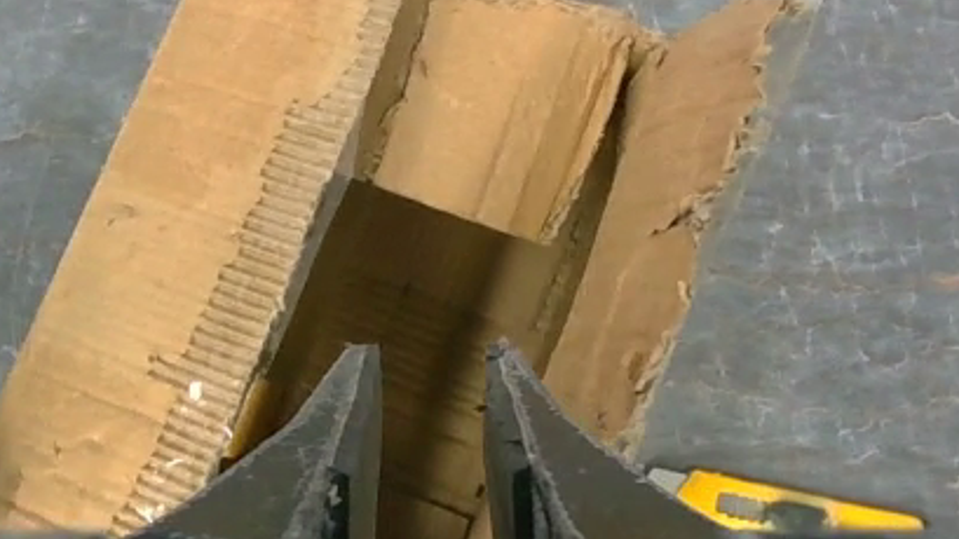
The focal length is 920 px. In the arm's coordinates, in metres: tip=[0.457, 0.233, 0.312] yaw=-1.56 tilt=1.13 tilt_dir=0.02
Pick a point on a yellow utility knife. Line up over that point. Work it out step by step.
Yellow utility knife: at (742, 505)
Going straight down, the gripper lands at: (453, 451)
Gap right in the image ≈ 0.132 m
Gap up in the image ≈ -0.026 m
Image right, in the arm's axes = (cos(yaw), sin(yaw)) = (cos(-1.56), sin(-1.56)) = (0.011, -1.000)
Image up, in the arm's axes = (-sin(yaw), cos(yaw)) = (1.000, 0.011)
Move = gap right · image right + gap up · image up = 0.132 · (0.011, -1.000) + (-0.026) · (1.000, 0.011) = (-0.025, -0.132) m
Goal = tip + move = (0.457, 0.233) + (-0.025, -0.132) = (0.432, 0.101) m
Length of the move = √((-0.025)² + (-0.132)²) = 0.134 m
Lined up before moving (within 0.02 m)? 0.134 ≥ 0.02, so no
